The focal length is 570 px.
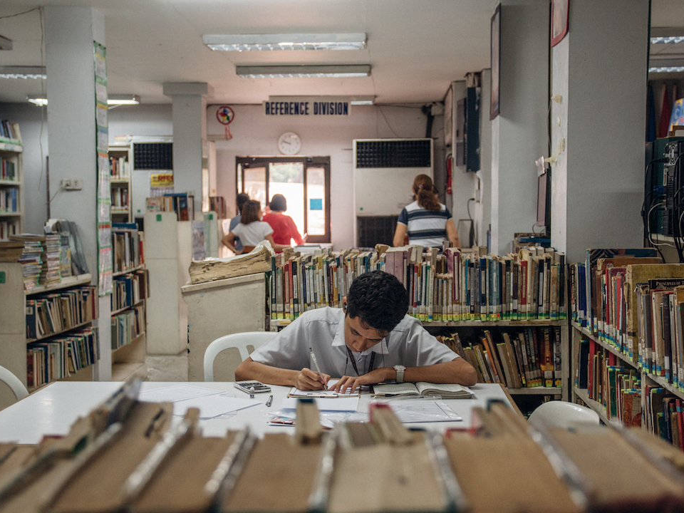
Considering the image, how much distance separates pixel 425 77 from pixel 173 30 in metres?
3.48

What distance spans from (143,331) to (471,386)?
469cm

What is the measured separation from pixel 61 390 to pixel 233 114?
815 cm

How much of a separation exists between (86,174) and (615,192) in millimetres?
4025

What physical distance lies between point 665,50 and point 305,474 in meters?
7.04

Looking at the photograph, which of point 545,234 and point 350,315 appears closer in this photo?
point 350,315

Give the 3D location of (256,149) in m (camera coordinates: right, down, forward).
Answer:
(-1.49, -1.86, 10.02)

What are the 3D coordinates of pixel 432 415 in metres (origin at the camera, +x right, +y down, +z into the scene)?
(0.31, 0.54, 1.95)

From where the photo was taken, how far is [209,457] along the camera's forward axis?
0.84 meters

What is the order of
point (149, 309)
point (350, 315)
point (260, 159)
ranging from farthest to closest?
point (260, 159) > point (149, 309) > point (350, 315)

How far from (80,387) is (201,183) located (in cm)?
634

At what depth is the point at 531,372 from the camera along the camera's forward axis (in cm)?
344

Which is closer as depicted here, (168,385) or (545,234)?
(168,385)

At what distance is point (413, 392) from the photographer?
7.13ft

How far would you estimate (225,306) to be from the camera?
3735 millimetres

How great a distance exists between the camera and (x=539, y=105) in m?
4.76

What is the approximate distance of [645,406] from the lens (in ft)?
7.96

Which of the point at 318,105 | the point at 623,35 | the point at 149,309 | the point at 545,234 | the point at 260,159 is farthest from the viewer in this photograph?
the point at 260,159

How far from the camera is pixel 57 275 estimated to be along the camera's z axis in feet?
14.1

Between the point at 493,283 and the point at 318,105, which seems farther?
the point at 318,105

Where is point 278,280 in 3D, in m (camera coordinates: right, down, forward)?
(-0.41, 0.15, 3.66)

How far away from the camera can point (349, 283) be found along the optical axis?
3590 mm

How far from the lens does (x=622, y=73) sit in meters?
3.29
